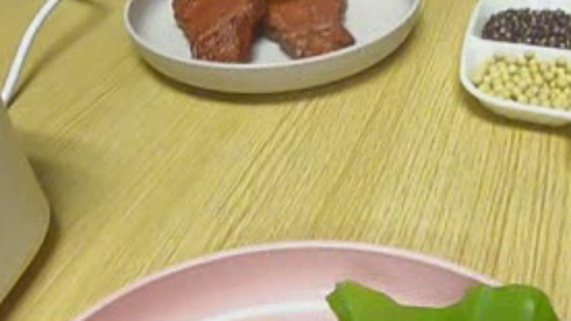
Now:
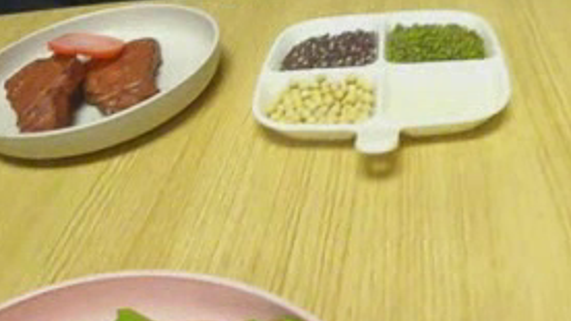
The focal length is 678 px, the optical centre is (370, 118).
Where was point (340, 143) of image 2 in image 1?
[551, 129]
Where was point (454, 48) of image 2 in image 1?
out of view
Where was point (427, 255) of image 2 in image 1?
out of view
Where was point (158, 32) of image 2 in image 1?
out of view
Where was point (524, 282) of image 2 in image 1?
out of view
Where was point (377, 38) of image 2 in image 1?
out of view
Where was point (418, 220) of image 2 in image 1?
out of view
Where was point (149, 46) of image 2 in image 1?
out of view
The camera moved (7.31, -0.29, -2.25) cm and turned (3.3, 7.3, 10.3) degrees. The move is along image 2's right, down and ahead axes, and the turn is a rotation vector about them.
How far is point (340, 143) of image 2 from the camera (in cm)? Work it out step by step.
Same point in image 1: (551, 129)
Lens distortion: small
Without the rotation = (551, 129) rotated by (-3.3, -7.3, -10.3) degrees = (464, 143)
Parallax in x = 464 - 340 = 124 px
Pixels from centre = 464 - 370 = 94 px
Depth = (focal length * move right - pixels from centre * move ahead) / parallax = (678 * 7.31 - 94 * (-2.25)) / 124 = (4956.18 - (-211.5)) / 124 = 5167.68 / 124 = 41.7 cm
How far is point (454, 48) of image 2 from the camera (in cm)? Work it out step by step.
Same point in image 1: out of view, so can't triangulate
Estimated depth: about 49.2 cm
